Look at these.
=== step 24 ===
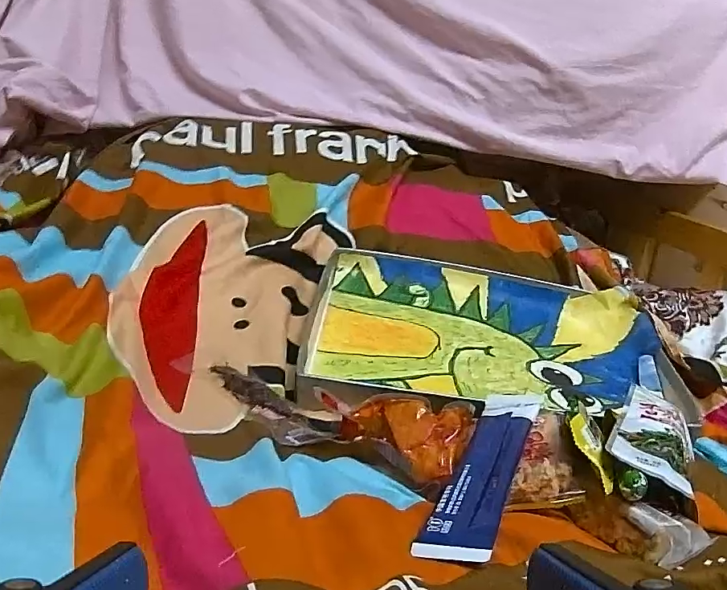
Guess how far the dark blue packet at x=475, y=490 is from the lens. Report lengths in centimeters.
~32.8 centimetres
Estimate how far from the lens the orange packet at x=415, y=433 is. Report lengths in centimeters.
~36.1 centimetres
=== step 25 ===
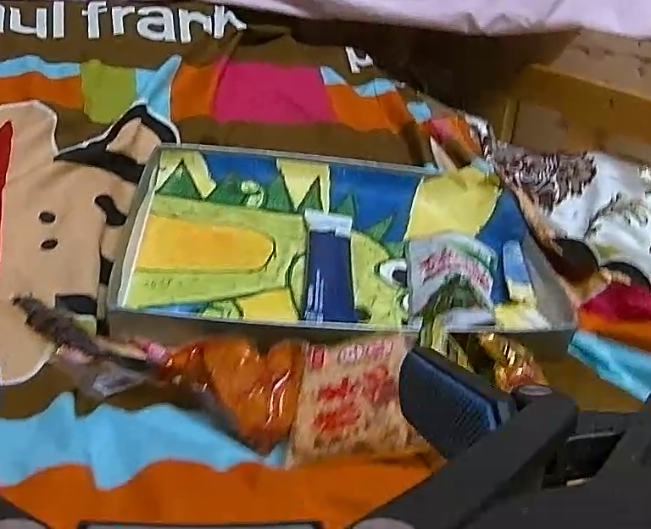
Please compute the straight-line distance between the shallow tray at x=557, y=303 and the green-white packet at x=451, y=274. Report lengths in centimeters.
~9.4 centimetres
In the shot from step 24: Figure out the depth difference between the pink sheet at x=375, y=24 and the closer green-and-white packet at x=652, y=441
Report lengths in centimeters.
~49.3 centimetres
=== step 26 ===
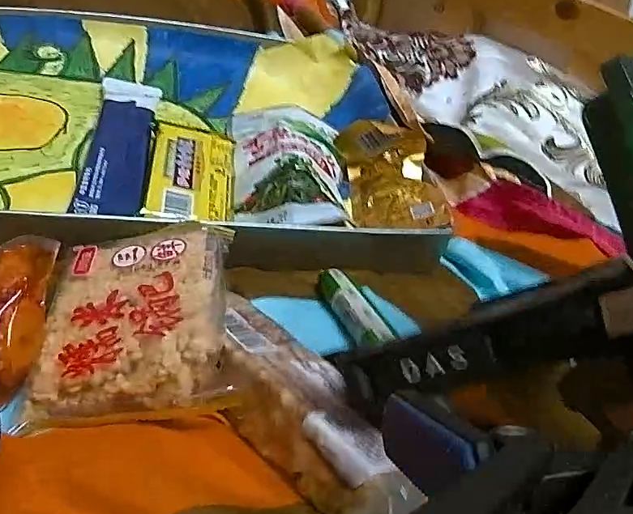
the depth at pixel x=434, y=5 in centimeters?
~68.7 centimetres
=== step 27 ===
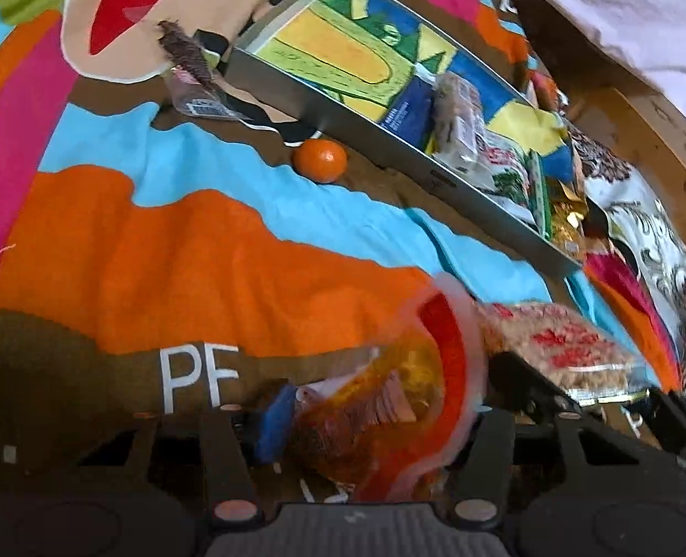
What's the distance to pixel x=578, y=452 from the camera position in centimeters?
~7.0 centimetres
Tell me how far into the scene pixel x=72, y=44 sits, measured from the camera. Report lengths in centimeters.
~17.7 centimetres
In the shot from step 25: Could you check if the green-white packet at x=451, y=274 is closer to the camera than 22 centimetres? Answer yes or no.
no
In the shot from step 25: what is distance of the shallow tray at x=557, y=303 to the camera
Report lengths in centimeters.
~49.1 centimetres
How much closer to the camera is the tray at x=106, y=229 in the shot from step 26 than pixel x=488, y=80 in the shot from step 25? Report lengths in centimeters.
67.0 centimetres
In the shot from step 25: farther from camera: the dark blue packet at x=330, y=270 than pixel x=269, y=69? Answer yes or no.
no
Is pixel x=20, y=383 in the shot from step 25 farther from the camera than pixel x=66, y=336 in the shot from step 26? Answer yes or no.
yes
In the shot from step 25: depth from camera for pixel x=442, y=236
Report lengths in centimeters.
~56.3 centimetres
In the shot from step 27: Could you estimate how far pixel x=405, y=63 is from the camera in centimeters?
~39.5 centimetres
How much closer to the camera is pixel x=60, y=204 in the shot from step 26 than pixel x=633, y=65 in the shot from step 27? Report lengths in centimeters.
19.9 centimetres
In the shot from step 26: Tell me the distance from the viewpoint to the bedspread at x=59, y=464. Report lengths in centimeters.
~17.7 centimetres
